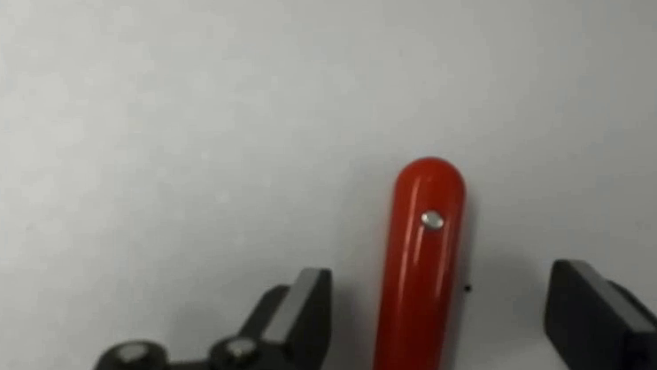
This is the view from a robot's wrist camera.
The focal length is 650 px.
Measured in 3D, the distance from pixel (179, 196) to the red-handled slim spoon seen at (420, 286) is six centimetres.
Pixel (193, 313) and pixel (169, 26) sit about eight centimetres from each other.
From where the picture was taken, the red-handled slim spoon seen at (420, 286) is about fifteen centimetres away.
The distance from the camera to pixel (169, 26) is seventeen centimetres.
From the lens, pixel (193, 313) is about sixteen centimetres away.
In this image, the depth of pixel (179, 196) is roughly seventeen centimetres.
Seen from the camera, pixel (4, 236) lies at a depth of sixteen centimetres.
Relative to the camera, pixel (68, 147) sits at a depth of seventeen centimetres.
